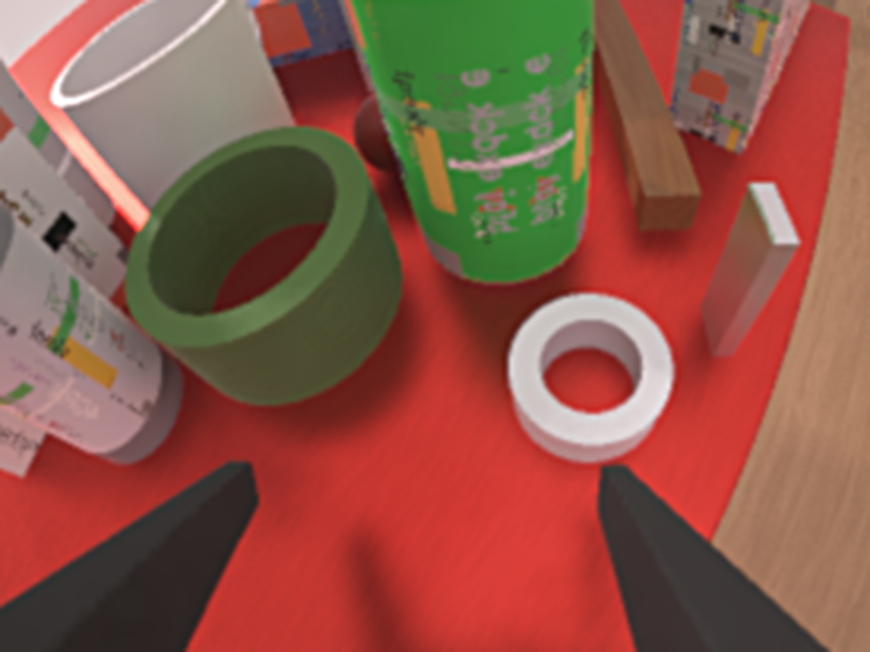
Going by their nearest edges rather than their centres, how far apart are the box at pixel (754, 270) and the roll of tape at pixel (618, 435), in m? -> around 0.021 metres
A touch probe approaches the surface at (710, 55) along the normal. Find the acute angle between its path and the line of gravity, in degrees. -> around 90°
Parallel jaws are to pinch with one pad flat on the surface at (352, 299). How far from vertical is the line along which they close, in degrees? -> around 90°
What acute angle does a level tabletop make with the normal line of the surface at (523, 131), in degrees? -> around 0°
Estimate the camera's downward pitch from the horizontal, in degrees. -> around 58°
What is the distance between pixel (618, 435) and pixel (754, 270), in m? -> around 0.061 metres
